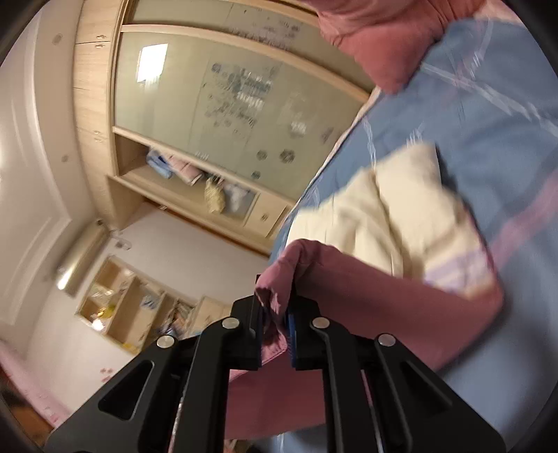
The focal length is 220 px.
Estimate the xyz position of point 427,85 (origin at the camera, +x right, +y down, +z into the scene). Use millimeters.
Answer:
(401, -378, 355)

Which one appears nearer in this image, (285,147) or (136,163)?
(285,147)

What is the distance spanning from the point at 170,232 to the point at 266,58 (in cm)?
245.6

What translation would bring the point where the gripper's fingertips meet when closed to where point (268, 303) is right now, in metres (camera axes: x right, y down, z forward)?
(-0.004, -0.002, -0.034)

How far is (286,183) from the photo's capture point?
50.05 inches

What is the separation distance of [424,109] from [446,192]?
309 millimetres

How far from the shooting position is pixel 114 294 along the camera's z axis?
1.939 m

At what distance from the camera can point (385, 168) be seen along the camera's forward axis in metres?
0.347

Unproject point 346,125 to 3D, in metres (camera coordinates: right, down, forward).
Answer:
(0.352, -0.512, 0.930)

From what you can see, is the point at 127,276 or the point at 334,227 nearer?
the point at 334,227

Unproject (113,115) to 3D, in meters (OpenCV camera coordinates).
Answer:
(-1.214, -0.854, 1.093)

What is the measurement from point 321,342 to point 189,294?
2.523 meters

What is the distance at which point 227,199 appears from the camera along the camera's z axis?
1597mm

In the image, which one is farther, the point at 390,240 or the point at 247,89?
the point at 247,89

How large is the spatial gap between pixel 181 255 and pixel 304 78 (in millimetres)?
2388

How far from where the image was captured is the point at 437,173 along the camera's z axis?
24.2 cm

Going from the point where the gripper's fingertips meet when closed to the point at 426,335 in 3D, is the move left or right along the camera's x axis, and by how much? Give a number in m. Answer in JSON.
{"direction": "right", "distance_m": 0.112}

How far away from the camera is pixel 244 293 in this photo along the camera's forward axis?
2.488m

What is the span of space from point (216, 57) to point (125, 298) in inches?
99.33

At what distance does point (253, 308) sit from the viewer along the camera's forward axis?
9.2 cm

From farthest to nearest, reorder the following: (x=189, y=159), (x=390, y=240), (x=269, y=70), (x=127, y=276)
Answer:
1. (x=127, y=276)
2. (x=189, y=159)
3. (x=269, y=70)
4. (x=390, y=240)

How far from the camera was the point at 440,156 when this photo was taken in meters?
0.284

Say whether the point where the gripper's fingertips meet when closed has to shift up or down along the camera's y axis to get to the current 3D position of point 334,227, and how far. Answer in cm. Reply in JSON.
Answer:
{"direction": "up", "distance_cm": 4.0}

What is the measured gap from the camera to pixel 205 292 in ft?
7.699

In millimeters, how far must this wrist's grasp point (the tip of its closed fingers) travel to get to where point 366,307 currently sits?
57

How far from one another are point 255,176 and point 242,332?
126.4 cm

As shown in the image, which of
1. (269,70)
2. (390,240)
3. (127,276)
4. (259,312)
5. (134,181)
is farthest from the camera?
(127,276)
